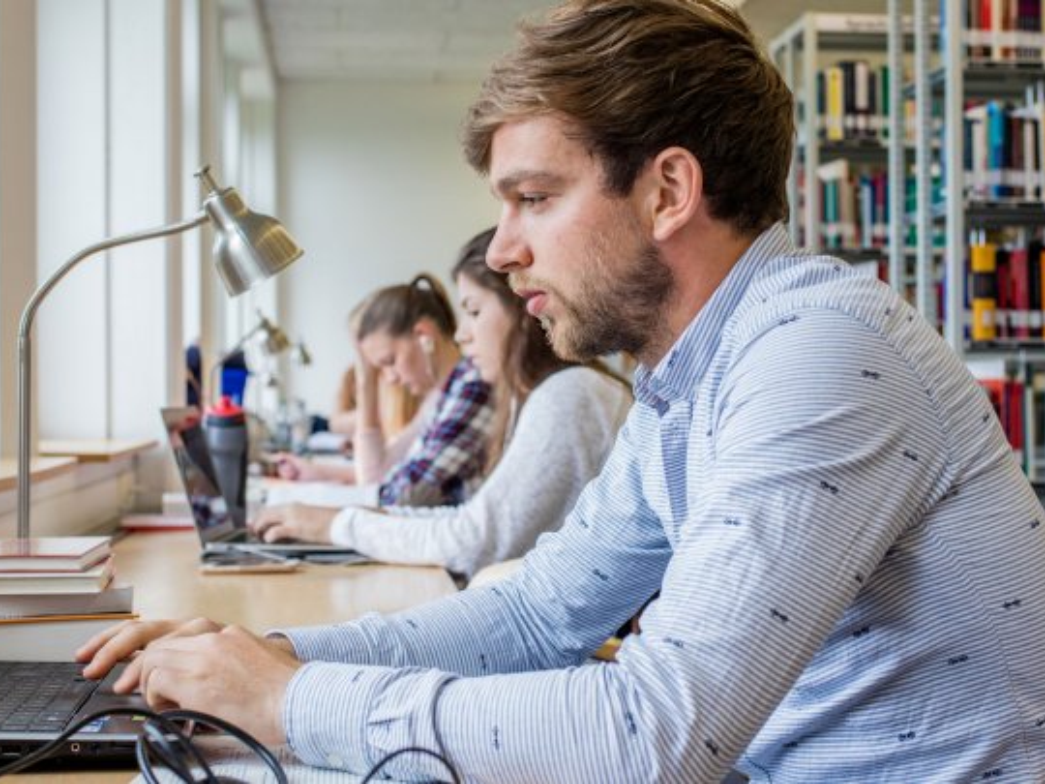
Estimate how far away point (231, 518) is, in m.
2.568
